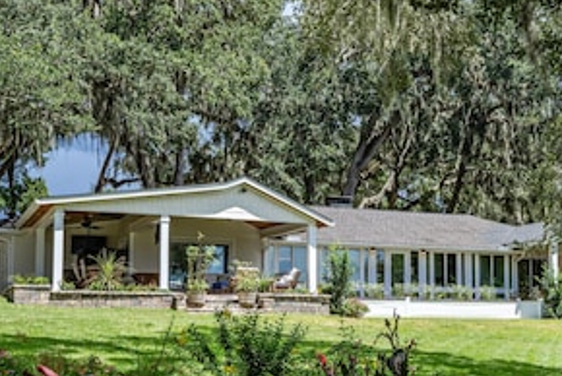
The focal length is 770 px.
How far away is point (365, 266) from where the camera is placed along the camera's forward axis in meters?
27.5

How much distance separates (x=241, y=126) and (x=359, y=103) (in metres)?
5.08

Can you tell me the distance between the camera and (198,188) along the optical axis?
851 inches

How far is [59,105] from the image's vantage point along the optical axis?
24478 mm

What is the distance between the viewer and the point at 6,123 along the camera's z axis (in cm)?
2588

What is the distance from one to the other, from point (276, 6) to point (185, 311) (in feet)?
50.6

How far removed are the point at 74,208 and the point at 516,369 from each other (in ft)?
48.2

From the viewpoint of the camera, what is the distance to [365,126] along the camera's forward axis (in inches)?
1346

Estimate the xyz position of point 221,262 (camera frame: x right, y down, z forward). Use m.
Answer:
(-1.97, 2.57, 26.52)

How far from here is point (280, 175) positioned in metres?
30.8

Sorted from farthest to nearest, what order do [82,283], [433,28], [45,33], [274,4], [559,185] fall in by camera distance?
[274,4]
[45,33]
[82,283]
[559,185]
[433,28]

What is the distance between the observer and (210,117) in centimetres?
3104

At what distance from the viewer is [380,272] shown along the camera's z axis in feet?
91.4

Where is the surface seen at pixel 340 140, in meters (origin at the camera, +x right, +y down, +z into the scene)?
(2.61, -2.04, 33.49)

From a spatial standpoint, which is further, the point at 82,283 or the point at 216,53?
the point at 216,53

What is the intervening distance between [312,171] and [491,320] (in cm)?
1372

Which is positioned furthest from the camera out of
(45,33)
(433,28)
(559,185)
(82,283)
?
(45,33)

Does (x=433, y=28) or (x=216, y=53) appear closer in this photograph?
(x=433, y=28)

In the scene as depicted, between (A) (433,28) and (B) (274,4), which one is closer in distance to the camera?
(A) (433,28)

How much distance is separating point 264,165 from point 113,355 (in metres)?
22.0

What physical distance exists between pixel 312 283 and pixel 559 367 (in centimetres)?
1247

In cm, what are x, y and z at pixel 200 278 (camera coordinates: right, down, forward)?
(-222, 255, 2187)

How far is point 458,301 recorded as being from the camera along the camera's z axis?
25.7 m
